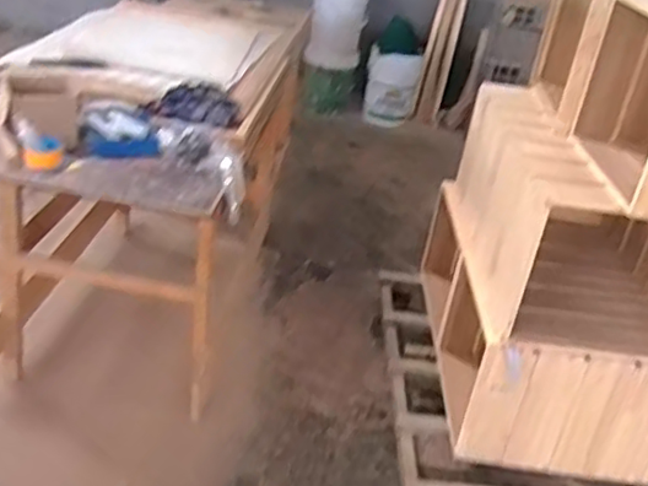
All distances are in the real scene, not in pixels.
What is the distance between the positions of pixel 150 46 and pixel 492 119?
997 mm

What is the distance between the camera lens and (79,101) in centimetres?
150.3

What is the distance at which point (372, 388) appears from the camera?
7.046 feet

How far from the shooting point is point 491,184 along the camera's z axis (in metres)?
1.866

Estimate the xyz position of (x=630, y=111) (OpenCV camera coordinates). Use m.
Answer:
(0.715, -0.308, 1.691)

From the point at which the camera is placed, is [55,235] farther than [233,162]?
Yes

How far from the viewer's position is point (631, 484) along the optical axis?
177.7cm

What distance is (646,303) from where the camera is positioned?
5.892 ft

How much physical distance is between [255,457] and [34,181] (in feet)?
2.982

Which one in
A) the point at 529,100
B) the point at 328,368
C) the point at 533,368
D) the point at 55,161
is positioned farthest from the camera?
the point at 328,368

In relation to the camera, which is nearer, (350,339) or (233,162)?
(233,162)

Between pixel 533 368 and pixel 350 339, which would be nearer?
pixel 533 368

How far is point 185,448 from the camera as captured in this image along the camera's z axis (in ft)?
5.999

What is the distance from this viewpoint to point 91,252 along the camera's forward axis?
7.538 ft

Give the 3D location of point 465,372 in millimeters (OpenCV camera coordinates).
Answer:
(395, 362, 2008)

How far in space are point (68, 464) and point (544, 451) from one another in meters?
1.139

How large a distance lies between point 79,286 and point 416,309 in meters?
1.106

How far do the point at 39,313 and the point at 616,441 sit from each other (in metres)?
1.580

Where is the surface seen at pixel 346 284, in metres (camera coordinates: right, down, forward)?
(0.078, 0.144, 2.493)

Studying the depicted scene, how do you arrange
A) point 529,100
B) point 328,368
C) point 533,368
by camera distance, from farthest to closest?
point 328,368 > point 529,100 > point 533,368

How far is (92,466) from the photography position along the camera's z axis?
5.500ft

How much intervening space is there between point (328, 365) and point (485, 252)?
67.6cm

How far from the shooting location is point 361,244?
2635 mm
